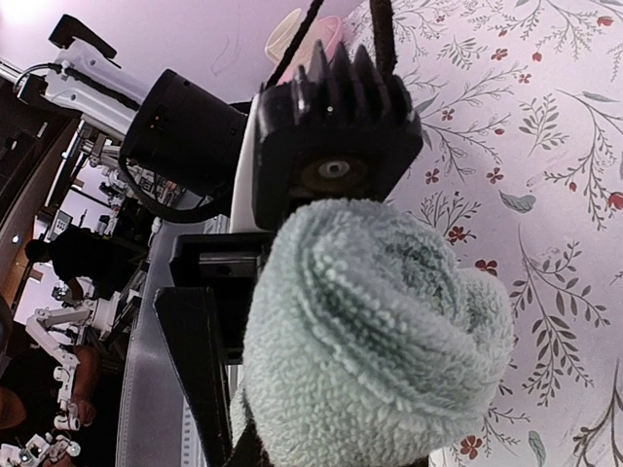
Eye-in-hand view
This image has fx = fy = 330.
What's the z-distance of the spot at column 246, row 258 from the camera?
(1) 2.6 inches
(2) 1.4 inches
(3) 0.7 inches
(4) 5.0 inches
(4)
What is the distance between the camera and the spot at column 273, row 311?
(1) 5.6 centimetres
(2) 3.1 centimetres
(1)
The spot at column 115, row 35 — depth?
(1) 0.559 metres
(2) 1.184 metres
(1)
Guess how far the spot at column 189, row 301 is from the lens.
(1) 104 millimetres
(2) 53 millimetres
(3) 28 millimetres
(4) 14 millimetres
(1)
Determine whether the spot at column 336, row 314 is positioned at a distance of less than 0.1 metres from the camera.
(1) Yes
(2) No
(1)
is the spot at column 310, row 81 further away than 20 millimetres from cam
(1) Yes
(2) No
(1)
